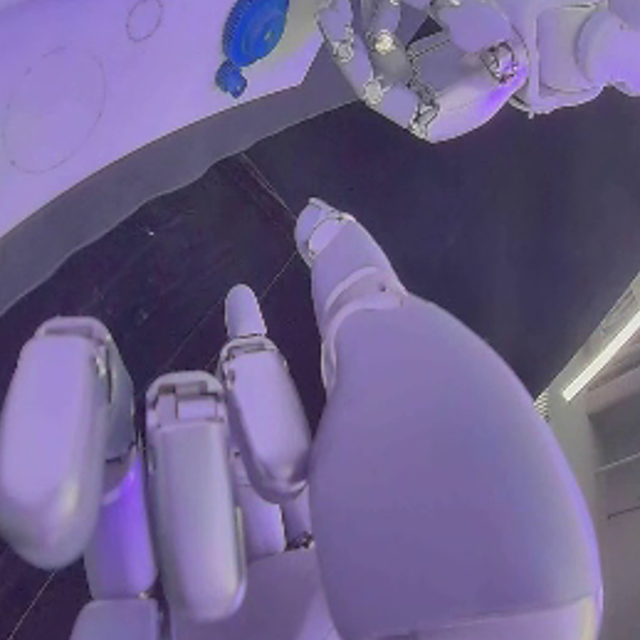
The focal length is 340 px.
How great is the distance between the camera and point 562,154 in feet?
2.434

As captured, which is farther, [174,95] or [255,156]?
[255,156]

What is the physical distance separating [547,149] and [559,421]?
1661 mm

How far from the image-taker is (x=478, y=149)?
813mm

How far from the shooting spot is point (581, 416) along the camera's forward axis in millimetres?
2049

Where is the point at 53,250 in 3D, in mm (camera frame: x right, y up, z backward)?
(-205, 45, -211)

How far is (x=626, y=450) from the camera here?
5.837 ft

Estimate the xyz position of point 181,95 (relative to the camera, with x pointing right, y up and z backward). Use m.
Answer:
(-0.110, 0.143, -0.233)

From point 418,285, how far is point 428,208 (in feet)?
0.643

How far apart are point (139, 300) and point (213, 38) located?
0.504 meters

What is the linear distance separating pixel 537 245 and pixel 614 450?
84.07 inches

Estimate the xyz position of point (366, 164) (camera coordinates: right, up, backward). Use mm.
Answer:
(128, 353, -905)

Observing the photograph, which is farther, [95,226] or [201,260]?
[201,260]

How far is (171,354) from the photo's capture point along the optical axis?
676 mm

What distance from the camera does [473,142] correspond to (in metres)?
0.807

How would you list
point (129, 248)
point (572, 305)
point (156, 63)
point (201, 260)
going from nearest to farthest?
point (156, 63) → point (129, 248) → point (201, 260) → point (572, 305)

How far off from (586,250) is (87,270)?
1.270 meters

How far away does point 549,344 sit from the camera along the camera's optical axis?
992mm

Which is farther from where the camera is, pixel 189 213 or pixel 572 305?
pixel 572 305

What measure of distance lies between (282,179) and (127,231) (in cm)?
49.6

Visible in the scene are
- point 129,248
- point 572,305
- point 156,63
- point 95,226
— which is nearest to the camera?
point 156,63

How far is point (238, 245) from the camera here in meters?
0.823

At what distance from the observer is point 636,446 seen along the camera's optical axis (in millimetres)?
1719
